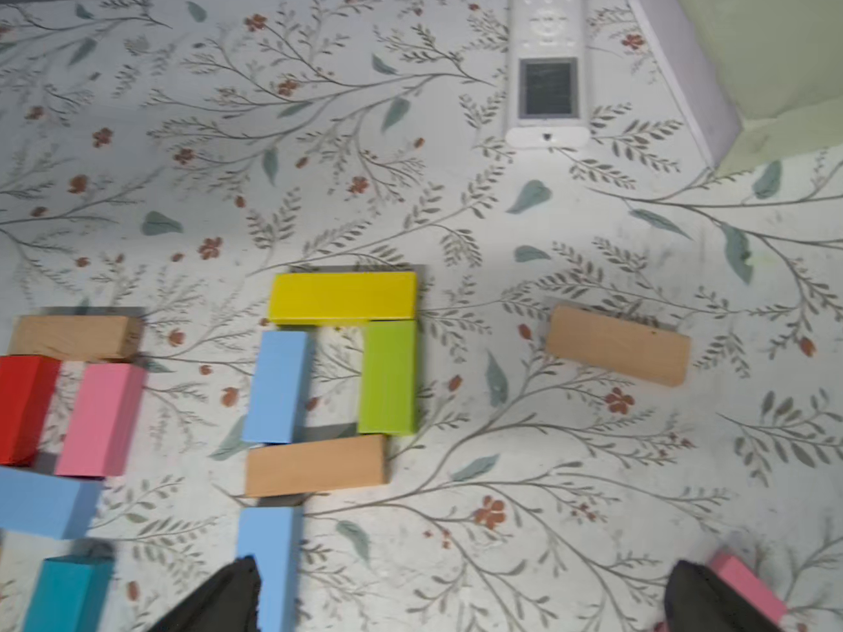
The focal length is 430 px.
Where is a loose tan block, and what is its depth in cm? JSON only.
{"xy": [617, 346], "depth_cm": 23.9}
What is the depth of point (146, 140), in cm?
32.9
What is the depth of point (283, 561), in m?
0.219
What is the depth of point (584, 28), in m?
0.307
